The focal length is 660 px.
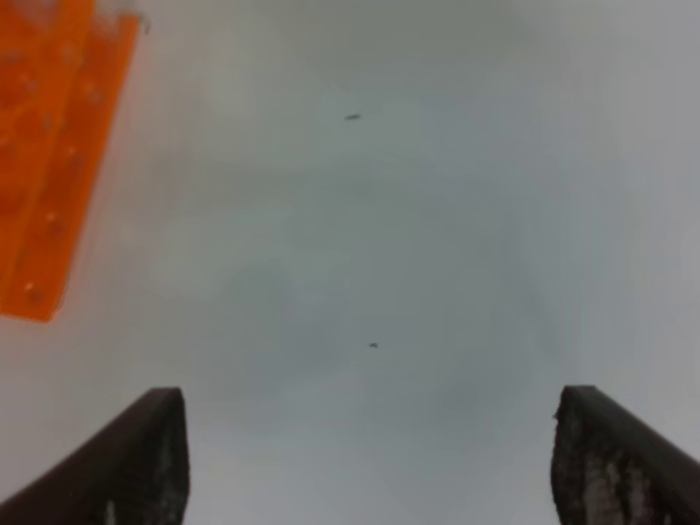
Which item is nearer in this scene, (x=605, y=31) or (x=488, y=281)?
(x=488, y=281)

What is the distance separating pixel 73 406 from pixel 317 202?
0.158 meters

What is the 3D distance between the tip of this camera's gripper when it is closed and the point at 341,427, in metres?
0.207

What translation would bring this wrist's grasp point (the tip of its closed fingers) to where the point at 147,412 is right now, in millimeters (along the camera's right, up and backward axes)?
(-37, 7, 14)

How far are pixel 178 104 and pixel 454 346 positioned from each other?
195mm

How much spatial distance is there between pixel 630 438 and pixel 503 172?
0.262 m

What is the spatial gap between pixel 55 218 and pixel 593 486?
0.288 m

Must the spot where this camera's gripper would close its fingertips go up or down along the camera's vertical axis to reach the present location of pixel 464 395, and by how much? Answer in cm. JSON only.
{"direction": "down", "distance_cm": 3.2}

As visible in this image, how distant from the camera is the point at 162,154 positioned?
0.353m

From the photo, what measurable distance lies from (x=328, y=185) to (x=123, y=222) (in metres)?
0.109

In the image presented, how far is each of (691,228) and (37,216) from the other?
31.6 centimetres

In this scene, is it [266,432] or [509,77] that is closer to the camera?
[266,432]

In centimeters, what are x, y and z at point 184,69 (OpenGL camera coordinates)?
(-8.9, 10.8, -36.2)

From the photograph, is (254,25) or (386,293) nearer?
(386,293)

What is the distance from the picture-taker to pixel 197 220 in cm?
34.5

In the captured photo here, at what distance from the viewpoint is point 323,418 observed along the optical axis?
12.69 inches

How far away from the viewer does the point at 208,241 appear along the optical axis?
0.343m

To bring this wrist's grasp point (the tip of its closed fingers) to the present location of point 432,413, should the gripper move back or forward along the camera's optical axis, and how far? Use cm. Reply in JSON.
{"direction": "forward", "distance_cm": 20.1}

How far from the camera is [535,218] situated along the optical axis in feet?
1.112

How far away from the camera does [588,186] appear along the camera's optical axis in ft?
1.120

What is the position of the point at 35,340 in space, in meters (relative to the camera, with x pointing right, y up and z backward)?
(-0.157, -0.037, -0.336)

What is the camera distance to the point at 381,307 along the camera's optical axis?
33.2 cm

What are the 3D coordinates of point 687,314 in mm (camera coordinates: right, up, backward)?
(166, -23, -326)

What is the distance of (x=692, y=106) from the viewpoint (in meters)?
0.348

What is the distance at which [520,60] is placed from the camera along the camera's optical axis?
0.357 m
